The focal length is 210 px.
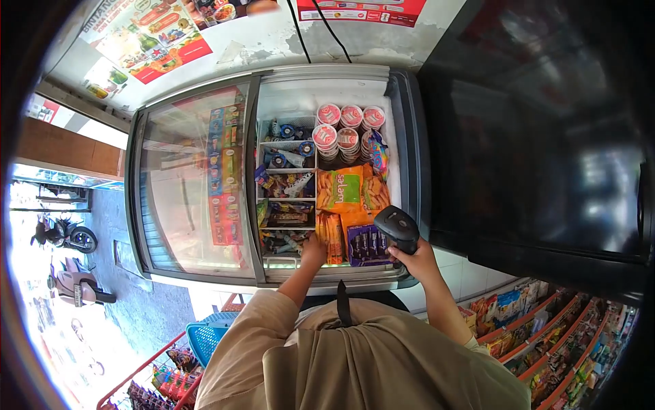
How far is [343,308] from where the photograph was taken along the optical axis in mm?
387

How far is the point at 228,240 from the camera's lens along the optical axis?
1.725 ft

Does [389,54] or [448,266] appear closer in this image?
[389,54]

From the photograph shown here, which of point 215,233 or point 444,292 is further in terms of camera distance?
point 215,233

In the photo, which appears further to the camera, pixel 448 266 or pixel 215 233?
pixel 448 266

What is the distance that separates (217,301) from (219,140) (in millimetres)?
1282

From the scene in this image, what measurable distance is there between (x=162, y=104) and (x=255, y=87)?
54.1 centimetres

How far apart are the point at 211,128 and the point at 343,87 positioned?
41.1 centimetres

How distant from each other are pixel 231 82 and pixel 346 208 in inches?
21.98

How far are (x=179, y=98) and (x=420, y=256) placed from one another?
967 mm

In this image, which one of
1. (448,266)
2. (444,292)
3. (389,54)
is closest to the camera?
(444,292)

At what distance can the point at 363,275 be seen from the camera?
23.25 inches

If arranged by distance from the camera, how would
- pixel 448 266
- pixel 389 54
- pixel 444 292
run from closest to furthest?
pixel 444 292 → pixel 389 54 → pixel 448 266

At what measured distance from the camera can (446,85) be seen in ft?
1.687

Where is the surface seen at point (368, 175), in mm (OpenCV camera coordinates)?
(120, -123, 704)

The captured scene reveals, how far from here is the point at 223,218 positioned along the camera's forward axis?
52.0cm

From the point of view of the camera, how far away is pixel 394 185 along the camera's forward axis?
0.600m

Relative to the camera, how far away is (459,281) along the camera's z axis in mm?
1368

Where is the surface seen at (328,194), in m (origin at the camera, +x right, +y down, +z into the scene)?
(-0.014, -0.052, 0.658)

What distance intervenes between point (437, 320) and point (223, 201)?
0.587 meters

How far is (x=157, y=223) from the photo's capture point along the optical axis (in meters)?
2.363

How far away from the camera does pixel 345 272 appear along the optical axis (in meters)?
0.588

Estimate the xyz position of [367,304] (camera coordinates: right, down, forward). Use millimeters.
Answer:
(71, 192, 397)
